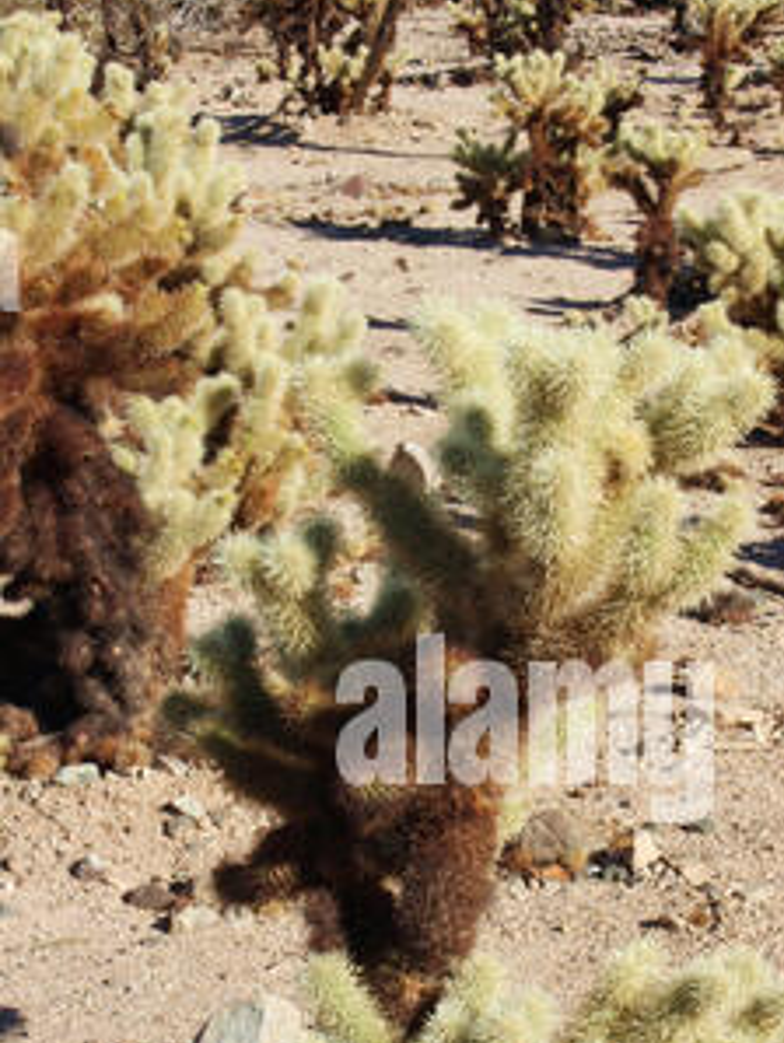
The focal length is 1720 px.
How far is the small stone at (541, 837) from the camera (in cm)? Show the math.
Edge pixels: (505, 850), (588, 850)
Physical span ≈ 32.6 cm
Apparent span = 588 − 505 = 83 px
Distance from the camera = focal length × physical span / apparent span = 1720 × 32.6 / 83 = 675.6 cm
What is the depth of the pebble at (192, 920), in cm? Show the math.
Edge pixels: (167, 928), (220, 913)
Physical span ≈ 20.2 cm
Apparent span = √((220 − 167)² + (928 − 913)²) = 55 px
Distance from the camera = focal length × physical span / apparent span = 1720 × 20.2 / 55 = 631.7 cm
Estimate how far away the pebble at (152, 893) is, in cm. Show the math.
Edge pixels: (123, 893), (175, 904)
Physical span ≈ 19.8 cm
Apparent span = √((175 − 123)² + (904 − 893)²) = 53 px
Distance from the camera = focal length × physical span / apparent span = 1720 × 19.8 / 53 = 642.6 cm
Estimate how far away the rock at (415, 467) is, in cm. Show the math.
Edge pixels: (392, 452), (440, 485)
Physical span ≈ 13.5 cm
Apparent span = √((440 − 392)² + (485 − 452)²) = 58 px
Distance from the camera = focal length × physical span / apparent span = 1720 × 13.5 / 58 = 400.3 cm
